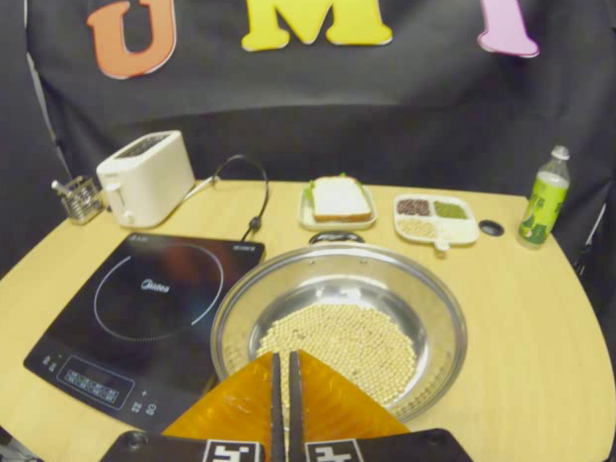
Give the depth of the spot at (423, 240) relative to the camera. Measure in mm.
530 mm

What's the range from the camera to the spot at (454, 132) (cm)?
71.6 cm

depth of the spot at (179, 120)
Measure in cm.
75.5 cm

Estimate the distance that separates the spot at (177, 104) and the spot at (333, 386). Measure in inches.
33.1 in

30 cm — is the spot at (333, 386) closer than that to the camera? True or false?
true

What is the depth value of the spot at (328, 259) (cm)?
42.3 cm

